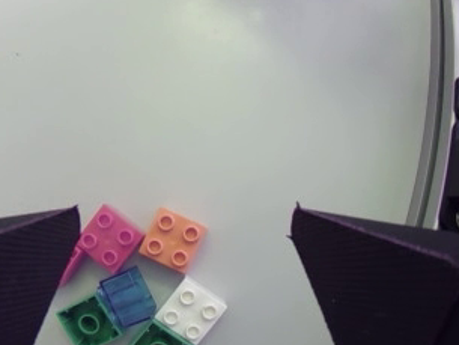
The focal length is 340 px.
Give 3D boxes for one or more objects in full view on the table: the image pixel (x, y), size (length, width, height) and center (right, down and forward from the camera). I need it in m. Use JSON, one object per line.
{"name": "translucent blue toy brick", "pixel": [127, 296], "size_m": [0.031, 0.024, 0.030], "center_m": [-0.058, 0.076, 0.193]}

